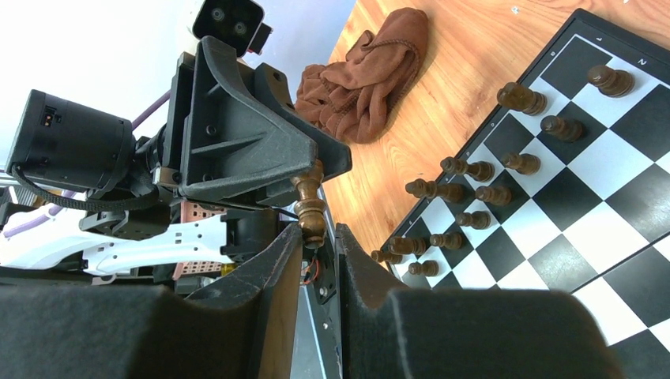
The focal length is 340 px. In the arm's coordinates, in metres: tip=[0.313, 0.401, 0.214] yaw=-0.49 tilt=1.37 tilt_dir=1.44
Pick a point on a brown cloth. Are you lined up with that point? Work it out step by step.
Brown cloth: at (352, 90)
Going straight down, the gripper lands at: (539, 253)
Error right in the picture ≈ -0.199 m
Error up in the picture ≈ 0.234 m
Picture right, in the arm's axes = (cos(yaw), sin(yaw)) = (cos(-0.49), sin(-0.49)) = (0.882, -0.471)
Picture up, in the arm's axes = (-sin(yaw), cos(yaw)) = (0.471, 0.882)
Move = error right × picture right + error up × picture up = -0.199 × (0.882, -0.471) + 0.234 × (0.471, 0.882) = (-0.065, 0.300) m
Target = tip + move = (0.313, 0.401) + (-0.065, 0.300) = (0.248, 0.701) m
Length of the move = √((-0.065)² + 0.300²) = 0.307 m
Lined up (within 0.02 m)? 0.307 ≥ 0.02, so no
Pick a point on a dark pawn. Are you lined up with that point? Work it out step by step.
Dark pawn: at (562, 128)
Going straight down, the gripper lands at: (539, 253)
Error right in the picture ≈ 0.040 m
Error up in the picture ≈ 0.074 m
Picture right, in the arm's axes = (cos(yaw), sin(yaw)) = (cos(-0.49), sin(-0.49)) = (0.882, -0.471)
Picture up, in the arm's axes = (-sin(yaw), cos(yaw)) = (0.471, 0.882)
Move = error right × picture right + error up × picture up = 0.040 × (0.882, -0.471) + 0.074 × (0.471, 0.882) = (0.070, 0.046) m
Target = tip + move = (0.313, 0.401) + (0.070, 0.046) = (0.383, 0.447) m
Length of the move = √(0.070² + 0.046²) = 0.084 m
Lined up (within 0.02 m)? 0.084 ≥ 0.02, so no
